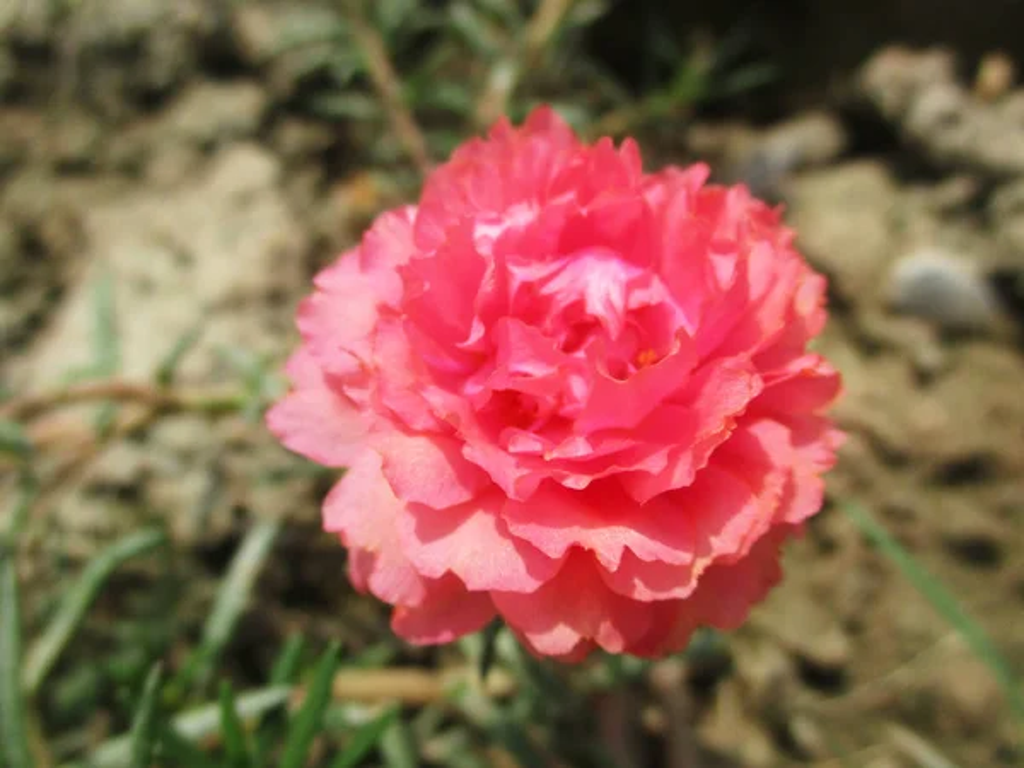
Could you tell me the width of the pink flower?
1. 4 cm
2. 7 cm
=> 1
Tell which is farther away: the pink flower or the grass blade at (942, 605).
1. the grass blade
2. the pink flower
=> 1
